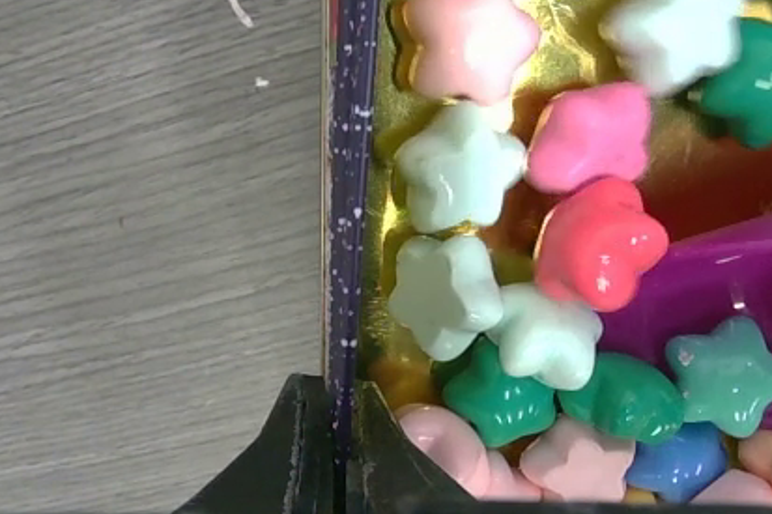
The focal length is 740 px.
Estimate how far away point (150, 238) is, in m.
0.186
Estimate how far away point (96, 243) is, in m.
0.188
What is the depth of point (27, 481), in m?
0.208
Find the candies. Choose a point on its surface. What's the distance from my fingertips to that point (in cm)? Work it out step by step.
Where the fingertips would meet: pixel (336, 395), depth ≈ 14.9 cm
Candies: pixel (593, 234), depth ≈ 14.4 cm
Forward = object depth - fingertip depth = 14.4 - 14.9 = -0.5 cm
Right of the fingertips ≈ 5.0 cm
Down from the fingertips ≈ -3.2 cm
Distance = √(forward² + right² + down²) = √((-0.5)² + 5.0² + (-3.2)²) = 6.0 cm
